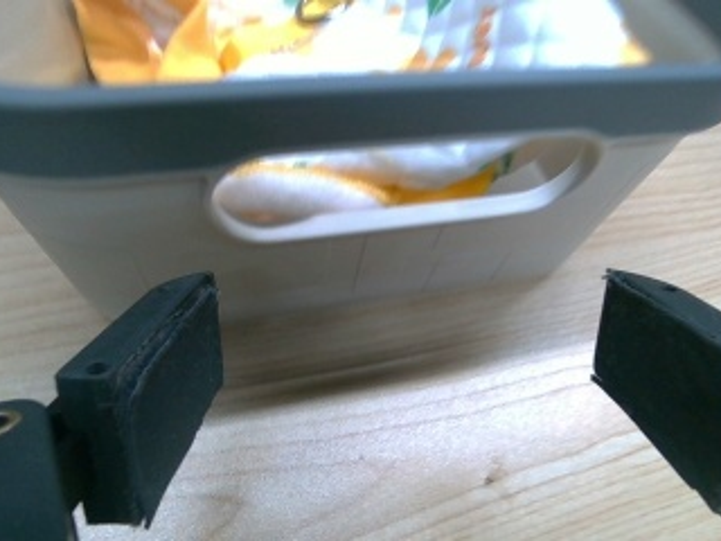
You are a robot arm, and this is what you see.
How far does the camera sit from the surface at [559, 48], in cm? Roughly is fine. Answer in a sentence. The depth of the surface at [559, 48] is 12 centimetres.
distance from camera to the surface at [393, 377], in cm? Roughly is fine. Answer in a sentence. The range from the camera to the surface at [393, 377] is 15 centimetres.
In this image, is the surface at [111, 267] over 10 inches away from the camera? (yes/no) no
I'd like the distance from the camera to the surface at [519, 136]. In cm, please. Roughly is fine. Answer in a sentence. From where the picture was taken, the surface at [519, 136] is about 10 centimetres away.
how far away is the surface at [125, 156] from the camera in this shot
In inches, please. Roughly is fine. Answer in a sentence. From the viewpoint of this photo, the surface at [125, 156] is 3 inches away.
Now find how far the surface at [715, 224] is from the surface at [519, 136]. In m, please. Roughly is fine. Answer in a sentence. The straight-line distance between the surface at [519, 136] and the surface at [715, 224] is 0.16 metres.
